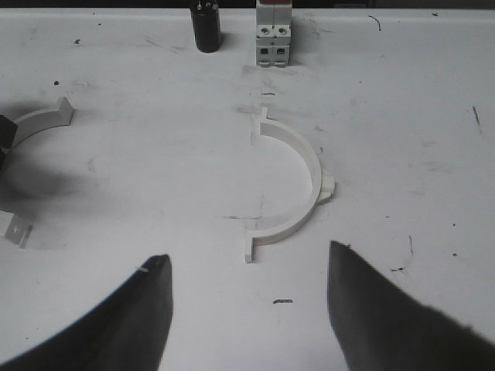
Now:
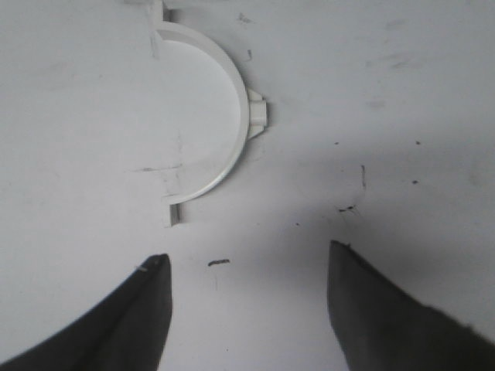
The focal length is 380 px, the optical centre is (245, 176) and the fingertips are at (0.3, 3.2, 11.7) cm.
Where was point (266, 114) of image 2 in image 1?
[334, 185]
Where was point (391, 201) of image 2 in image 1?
[436, 268]
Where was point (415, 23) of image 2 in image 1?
[444, 145]
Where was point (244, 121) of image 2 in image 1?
[315, 190]
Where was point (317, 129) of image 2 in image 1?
[371, 205]
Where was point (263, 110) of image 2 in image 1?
[332, 181]
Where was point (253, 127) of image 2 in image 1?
[323, 193]
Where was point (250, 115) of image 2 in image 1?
[321, 184]
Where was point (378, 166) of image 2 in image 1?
[422, 238]
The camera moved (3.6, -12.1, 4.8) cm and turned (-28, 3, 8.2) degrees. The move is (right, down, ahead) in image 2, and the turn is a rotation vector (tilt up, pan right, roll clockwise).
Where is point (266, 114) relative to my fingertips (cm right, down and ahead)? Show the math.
Match in image 1: (334, 185)
Lens distortion: small
Corrected for the turn = (334, 185) rotated by (28, -3, -8.2) degrees = (309, -27)
Parallax in y = -27 − 114 = -141 px
Pixels from centre = -27 − 176 = -203 px
Depth = (focal length × move down − pixels from centre × move ahead) ÷ parallax = (380 × (-12.1) − (-203) × 4.8) ÷ (-141) = (-4598 − (-974.4)) ÷ (-141) = -3623.6 ÷ (-141) = 25.7 cm
Right of the camera = (x − centre x) × depth ÷ focal length = (266 − 245) × 25.7 ÷ 380 = 1.4 cm
Down from the camera = (y − centre y) × depth ÷ focal length = (114 − 176) × 25.7 ÷ 380 = -4.2 cm
Offset = (right, down, depth) − fingertips = (1.4, -4.2, 25.7) − (0.3, 3.2, 11.7) = (1.1, -7.4, 14.0) cm
If I closed now, would that point be between the fingertips? no
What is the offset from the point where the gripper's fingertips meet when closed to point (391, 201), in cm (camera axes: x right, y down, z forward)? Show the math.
Match in image 1: (436, 268)
Lens distortion: small
Corrected for the turn = (436, 268) rotated by (28, -3, -8.2) degrees = (413, 52)
Parallax in y = 52 − 201 = -149 px
Pixels from centre = 52 − 176 = -124 px
Depth = (focal length × move down − pixels from centre × move ahead) ÷ parallax = (380 × (-12.1) − (-124) × 4.8) ÷ (-149) = (-4598 − (-595.2)) ÷ (-149) = -4002.8 ÷ (-149) = 26.9 cm
Right of the camera = (x − centre x) × depth ÷ focal length = (391 − 245) × 26.9 ÷ 380 = 10.3 cm
Down from the camera = (y − centre y) × depth ÷ focal length = (201 − 176) × 26.9 ÷ 380 = 1.8 cm
Offset = (right, down, depth) − fingertips = (10.3, 1.8, 26.9) − (0.3, 3.2, 11.7) = (10.0, -1.4, 15.2) cm
If I closed now, would that point be between the fingertips? no
